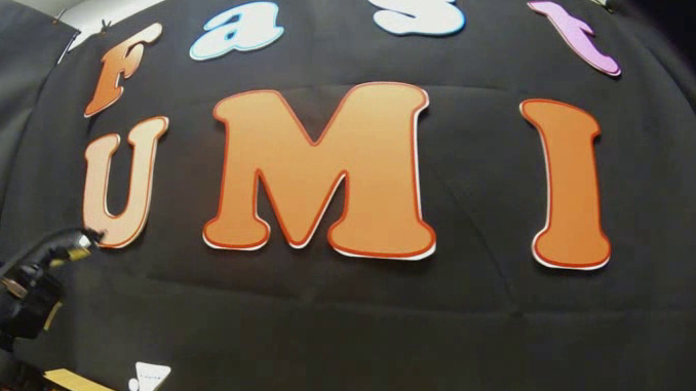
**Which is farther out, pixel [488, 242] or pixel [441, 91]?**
pixel [441, 91]

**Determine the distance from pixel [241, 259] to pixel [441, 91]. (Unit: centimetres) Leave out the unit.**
43.0

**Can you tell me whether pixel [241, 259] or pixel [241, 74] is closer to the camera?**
pixel [241, 259]

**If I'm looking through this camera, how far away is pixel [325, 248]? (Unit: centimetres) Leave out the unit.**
45.1

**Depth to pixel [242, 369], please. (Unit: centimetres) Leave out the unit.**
42.8

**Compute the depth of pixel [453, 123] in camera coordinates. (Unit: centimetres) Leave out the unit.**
46.2

